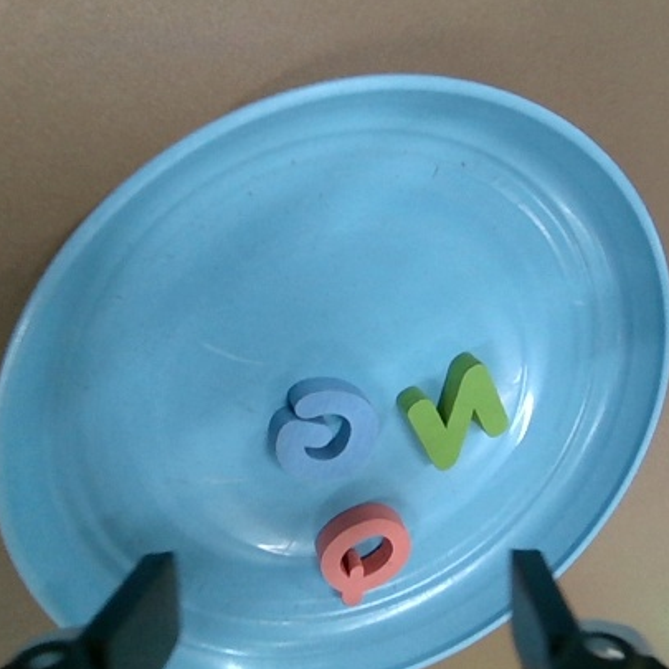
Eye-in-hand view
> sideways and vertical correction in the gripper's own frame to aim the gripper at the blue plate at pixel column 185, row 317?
1.6 inches to the left and 2.5 inches up.
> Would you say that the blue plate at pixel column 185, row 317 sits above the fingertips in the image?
Yes.
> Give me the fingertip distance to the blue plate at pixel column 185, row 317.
3.0 inches.
